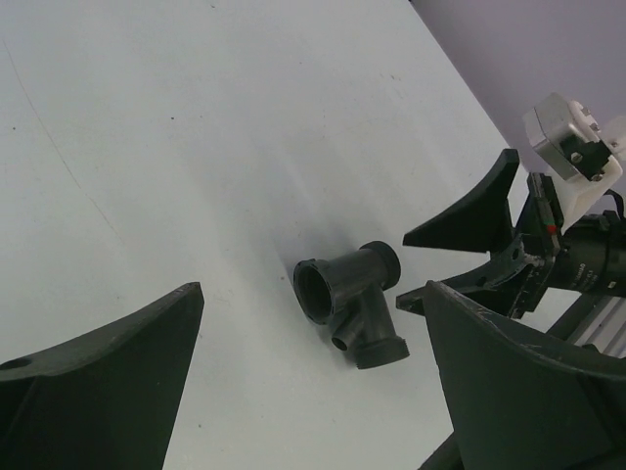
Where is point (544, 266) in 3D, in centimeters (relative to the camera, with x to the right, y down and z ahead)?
(13.9, 1.7, 23.1)

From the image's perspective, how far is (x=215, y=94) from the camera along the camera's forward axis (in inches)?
18.80

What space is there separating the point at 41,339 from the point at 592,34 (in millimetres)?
829

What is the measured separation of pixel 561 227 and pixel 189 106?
0.405 metres

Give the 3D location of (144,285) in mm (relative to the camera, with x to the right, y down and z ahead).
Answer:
(-164, 45, 362)

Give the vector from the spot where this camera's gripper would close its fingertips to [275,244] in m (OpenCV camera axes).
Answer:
(-0.045, -0.011, 0.284)

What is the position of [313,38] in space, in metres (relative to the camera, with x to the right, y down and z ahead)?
(-0.005, -0.309, 0.588)

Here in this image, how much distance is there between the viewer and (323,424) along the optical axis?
38.0 cm

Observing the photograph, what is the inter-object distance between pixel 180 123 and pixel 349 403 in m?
0.364

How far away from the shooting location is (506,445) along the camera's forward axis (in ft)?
0.279

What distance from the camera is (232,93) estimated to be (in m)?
0.488

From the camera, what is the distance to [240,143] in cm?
46.5

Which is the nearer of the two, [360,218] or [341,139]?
[360,218]

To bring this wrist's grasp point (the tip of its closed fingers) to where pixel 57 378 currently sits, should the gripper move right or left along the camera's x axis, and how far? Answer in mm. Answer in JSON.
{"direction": "left", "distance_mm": 43}

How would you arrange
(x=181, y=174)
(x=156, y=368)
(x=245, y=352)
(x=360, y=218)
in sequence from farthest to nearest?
(x=360, y=218), (x=181, y=174), (x=245, y=352), (x=156, y=368)

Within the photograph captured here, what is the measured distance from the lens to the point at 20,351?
30.7 cm

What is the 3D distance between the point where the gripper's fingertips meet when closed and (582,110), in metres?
0.190

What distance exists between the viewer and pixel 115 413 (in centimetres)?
8.5

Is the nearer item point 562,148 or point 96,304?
point 562,148

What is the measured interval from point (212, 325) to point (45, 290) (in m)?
0.147

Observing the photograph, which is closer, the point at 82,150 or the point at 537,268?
the point at 537,268

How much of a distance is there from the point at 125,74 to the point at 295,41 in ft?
0.835

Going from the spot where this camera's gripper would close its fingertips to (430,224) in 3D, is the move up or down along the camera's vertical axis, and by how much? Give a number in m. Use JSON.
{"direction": "up", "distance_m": 0.030}

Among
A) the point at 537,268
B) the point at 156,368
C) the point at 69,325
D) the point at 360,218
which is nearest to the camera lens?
the point at 156,368

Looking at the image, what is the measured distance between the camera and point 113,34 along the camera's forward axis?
1.482ft

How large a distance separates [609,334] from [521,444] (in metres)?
0.689

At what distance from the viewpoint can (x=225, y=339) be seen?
374mm
